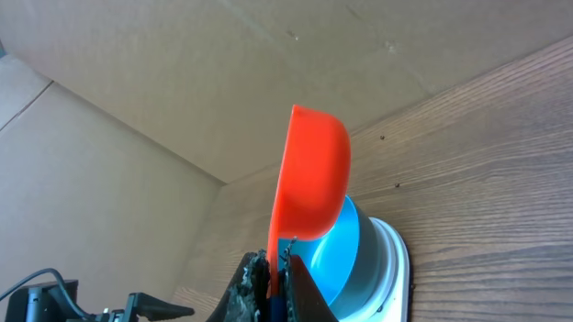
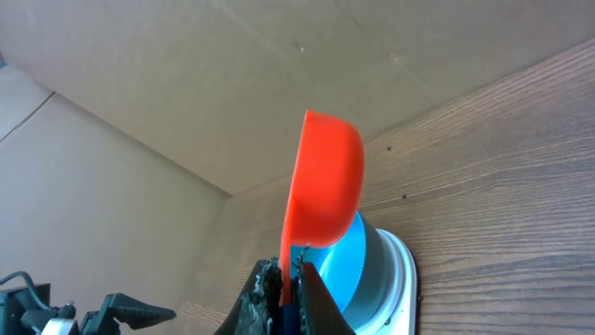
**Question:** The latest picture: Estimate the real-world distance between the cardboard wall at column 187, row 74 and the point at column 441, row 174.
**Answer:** 49.4 cm.

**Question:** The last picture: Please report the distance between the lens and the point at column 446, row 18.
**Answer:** 37.4 cm.

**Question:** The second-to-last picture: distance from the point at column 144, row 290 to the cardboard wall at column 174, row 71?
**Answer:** 67.3 cm.

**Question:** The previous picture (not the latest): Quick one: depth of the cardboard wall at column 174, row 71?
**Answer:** 62.1 cm.

